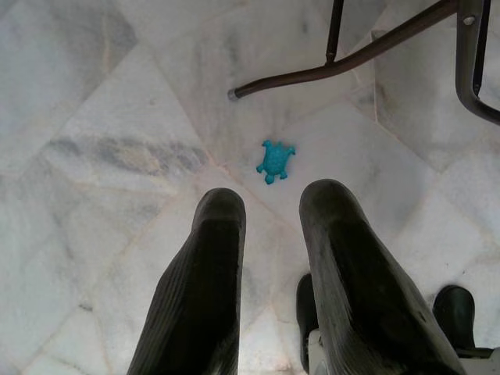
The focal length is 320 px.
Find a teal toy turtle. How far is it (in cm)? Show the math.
Location: (275, 160)
Opposite edges: (270, 183), (280, 142)
Span in pixels = sqrt((280 - 270)**2 + (183 - 142)**2) = 42 px
True span ~ 8.5 cm
Depth = focal length * true span / span in pixels = 320 * 8.5 / 42 = 64.8 cm
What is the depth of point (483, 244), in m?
0.60
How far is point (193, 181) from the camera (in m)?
0.65
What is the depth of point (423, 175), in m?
0.62
